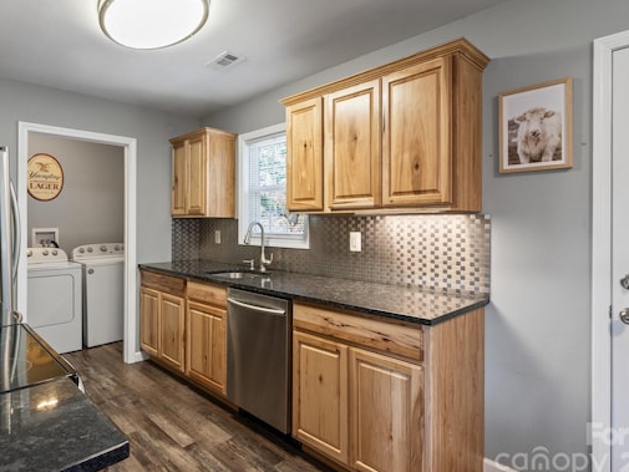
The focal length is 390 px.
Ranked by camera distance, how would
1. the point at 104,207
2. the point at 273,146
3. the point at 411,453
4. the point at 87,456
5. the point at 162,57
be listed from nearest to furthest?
1. the point at 87,456
2. the point at 411,453
3. the point at 162,57
4. the point at 273,146
5. the point at 104,207

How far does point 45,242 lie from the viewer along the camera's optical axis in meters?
4.59

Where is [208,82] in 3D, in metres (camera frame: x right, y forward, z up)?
(-0.86, 3.14, 1.24)

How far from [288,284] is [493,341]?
123 cm

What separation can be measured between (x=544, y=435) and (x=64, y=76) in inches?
152

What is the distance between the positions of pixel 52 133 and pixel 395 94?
2.88m

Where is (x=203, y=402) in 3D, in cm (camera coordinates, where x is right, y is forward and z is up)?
(-81, 289, -122)

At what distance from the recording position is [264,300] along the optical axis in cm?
236

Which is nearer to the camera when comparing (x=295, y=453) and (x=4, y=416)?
(x=4, y=416)

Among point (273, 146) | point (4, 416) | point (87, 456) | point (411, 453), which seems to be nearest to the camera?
point (87, 456)

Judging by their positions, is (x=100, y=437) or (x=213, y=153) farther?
(x=213, y=153)

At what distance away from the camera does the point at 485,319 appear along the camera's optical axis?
205 centimetres

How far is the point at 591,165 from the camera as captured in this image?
1718 mm

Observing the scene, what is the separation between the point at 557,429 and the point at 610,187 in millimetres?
1119

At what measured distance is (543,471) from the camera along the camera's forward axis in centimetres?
186

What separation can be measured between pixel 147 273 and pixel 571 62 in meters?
3.51

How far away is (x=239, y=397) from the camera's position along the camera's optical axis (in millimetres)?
2555

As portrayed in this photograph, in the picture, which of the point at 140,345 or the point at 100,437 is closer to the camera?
the point at 100,437

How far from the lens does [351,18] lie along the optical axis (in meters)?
2.14

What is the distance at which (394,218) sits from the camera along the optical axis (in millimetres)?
2422

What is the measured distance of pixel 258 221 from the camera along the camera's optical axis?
3501 millimetres

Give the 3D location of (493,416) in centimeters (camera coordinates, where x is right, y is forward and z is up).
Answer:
(92, 202, -92)

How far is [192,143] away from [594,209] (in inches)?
124
